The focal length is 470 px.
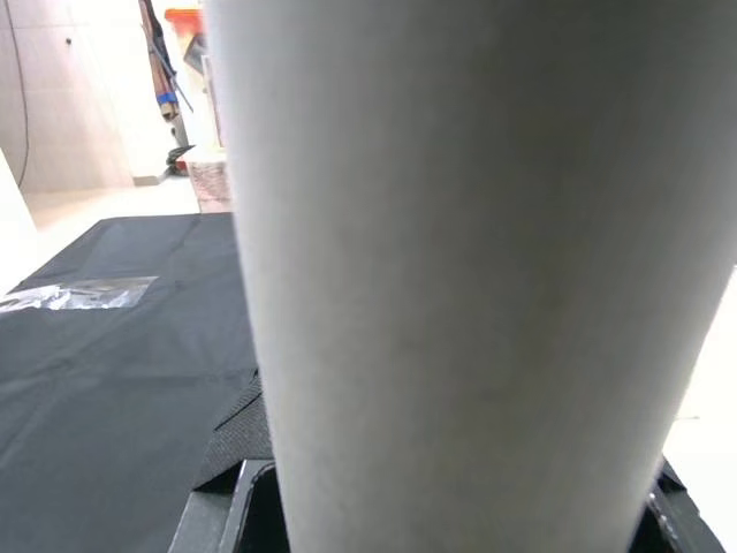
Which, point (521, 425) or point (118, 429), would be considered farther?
point (118, 429)

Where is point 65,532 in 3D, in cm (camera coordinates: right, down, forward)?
(-15.2, 13.1, 23.2)

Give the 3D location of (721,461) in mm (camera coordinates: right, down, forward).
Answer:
(184, 99, 239)

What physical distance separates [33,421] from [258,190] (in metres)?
0.343

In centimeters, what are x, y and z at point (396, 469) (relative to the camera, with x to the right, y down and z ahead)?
(0.3, 2.3, 5.4)

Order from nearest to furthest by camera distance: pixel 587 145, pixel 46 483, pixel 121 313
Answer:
pixel 587 145 < pixel 46 483 < pixel 121 313

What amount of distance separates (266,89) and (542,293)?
0.032 m

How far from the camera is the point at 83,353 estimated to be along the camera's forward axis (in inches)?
14.17

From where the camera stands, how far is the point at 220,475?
6.8cm

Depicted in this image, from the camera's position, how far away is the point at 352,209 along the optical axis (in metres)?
0.043

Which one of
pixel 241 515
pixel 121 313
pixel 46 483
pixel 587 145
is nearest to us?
pixel 587 145

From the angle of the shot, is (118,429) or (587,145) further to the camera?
(118,429)

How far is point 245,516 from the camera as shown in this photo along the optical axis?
6.2cm

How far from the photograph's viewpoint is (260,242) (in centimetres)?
5.0

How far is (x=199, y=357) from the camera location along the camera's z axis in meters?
0.349

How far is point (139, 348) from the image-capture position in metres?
0.362

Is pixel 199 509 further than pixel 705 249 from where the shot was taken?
Yes

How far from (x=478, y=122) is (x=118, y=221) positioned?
0.654 meters

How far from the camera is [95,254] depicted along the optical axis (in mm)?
516

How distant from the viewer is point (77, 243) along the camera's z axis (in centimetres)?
54.4

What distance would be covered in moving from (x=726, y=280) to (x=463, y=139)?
33 mm

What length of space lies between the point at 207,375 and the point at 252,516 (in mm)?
287

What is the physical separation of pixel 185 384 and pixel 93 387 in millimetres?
66
